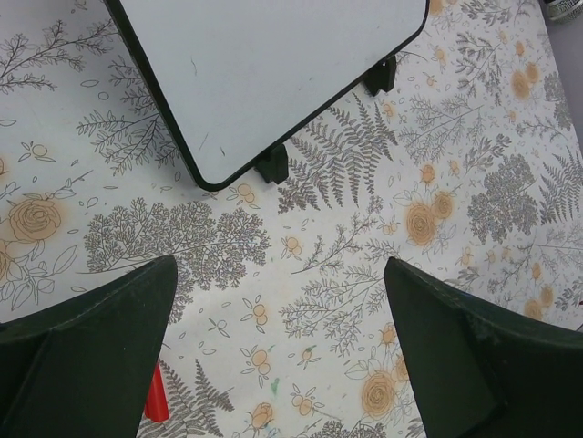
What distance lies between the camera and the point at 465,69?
0.428 meters

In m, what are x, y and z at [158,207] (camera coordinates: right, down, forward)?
(-0.089, -0.011, 0.254)

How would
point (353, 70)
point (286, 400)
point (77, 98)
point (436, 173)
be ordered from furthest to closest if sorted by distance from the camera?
point (436, 173) > point (353, 70) > point (286, 400) > point (77, 98)

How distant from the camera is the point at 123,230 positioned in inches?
9.56

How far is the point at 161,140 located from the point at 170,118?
6.1 cm

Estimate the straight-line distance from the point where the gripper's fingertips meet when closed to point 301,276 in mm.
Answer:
155

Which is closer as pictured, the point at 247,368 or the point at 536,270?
the point at 247,368

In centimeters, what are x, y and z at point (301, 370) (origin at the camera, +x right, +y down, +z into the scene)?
(1.4, 12.1, 29.4)

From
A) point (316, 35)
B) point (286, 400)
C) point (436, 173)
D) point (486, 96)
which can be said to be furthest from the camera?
point (486, 96)

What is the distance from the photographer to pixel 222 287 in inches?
10.63

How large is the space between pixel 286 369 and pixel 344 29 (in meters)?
0.272

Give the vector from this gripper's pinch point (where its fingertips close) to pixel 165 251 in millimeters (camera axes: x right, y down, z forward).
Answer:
(-83, 3, 104)

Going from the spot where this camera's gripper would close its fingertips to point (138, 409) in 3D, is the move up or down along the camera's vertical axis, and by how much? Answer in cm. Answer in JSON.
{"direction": "down", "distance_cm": 4.1}

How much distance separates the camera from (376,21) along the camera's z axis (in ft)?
0.986

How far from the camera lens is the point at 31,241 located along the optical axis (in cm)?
21.8

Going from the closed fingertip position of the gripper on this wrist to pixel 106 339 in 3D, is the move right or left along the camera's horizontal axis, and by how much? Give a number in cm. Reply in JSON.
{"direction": "left", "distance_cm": 4.5}

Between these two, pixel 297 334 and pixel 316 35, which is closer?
pixel 316 35

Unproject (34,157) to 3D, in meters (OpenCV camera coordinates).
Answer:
(-0.158, -0.041, 0.223)

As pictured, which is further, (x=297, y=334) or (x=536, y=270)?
(x=536, y=270)

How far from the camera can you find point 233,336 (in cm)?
27.0

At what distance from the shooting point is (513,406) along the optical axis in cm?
6.8

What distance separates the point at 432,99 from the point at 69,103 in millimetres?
352

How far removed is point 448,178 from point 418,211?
0.063m

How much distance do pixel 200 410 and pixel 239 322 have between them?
0.066 meters

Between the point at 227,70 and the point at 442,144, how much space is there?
0.912 ft

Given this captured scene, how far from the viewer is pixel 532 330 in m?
0.075

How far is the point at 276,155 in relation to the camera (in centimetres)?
26.1
